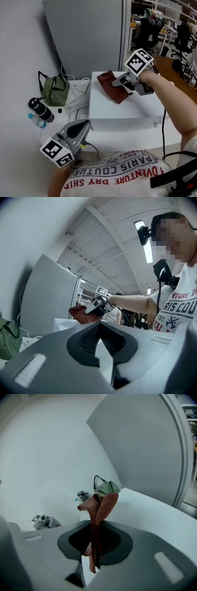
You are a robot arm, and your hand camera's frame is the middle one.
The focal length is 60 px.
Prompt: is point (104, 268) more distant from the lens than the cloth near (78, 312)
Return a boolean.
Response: true

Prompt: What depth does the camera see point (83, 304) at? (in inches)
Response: 84.5

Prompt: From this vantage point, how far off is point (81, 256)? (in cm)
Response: 198.2

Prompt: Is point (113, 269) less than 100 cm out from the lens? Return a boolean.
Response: false

